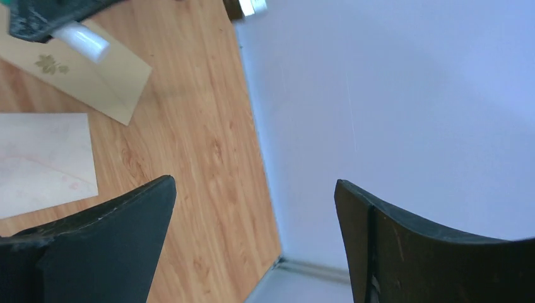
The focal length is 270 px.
(1) Where does the shorter pale pink envelope at (x=47, y=165) sit laterally compared with the fingertips in centimetres?
Solution: Maybe 25.5 centimetres left.
(2) What side-to-side motion aligns the claw with the long tan envelope at (x=105, y=84) in centimetres?
Solution: Just about 22.2 centimetres left.
(3) What's the remaining forward stroke to the long tan envelope at (x=105, y=84) in centimetres?
Solution: Around 23.2 centimetres forward.
(4) how far in front of the tool tip is the shorter pale pink envelope at (x=47, y=165), along the approach
Use centimetres.
Solution: About 10.8 centimetres along the axis.
